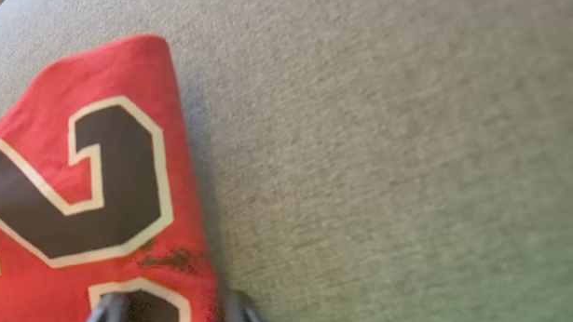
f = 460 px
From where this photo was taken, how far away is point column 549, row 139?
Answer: That's 10.4 centimetres.
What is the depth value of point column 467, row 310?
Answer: The depth is 9.6 centimetres.
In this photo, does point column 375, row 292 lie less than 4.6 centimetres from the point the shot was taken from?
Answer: No
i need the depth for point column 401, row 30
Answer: I'd say 12.9 centimetres.
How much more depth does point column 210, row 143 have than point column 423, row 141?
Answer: Around 2.7 centimetres, I think.
